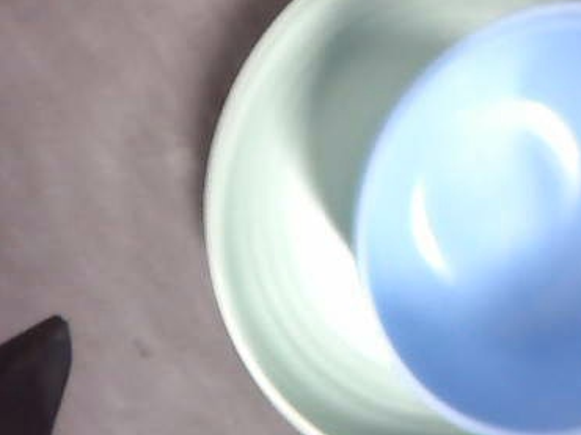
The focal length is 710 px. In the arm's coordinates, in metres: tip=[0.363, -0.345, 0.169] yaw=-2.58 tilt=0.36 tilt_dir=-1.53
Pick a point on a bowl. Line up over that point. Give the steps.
Bowl: pixel (553, 209)
Where the gripper would land: (274, 227)
Error right in the picture ≈ 0.108 m
Error up in the picture ≈ 0.002 m
Picture right, in the arm's axes = (cos(yaw), sin(yaw)) = (cos(-2.58), sin(-2.58)) = (-0.846, -0.533)
Picture up, in the arm's axes = (-sin(yaw), cos(yaw)) = (0.533, -0.846)
Move = error right × picture right + error up × picture up = 0.108 × (-0.846, -0.533) + 0.002 × (0.533, -0.846) = (-0.090, -0.059) m
Goal = tip + move = (0.363, -0.345) + (-0.090, -0.059) = (0.273, -0.404) m
Length of the move = √((-0.090)² + (-0.059)²) = 0.108 m
Lined up before moving (within 0.02 m)? 0.108 ≥ 0.02, so no
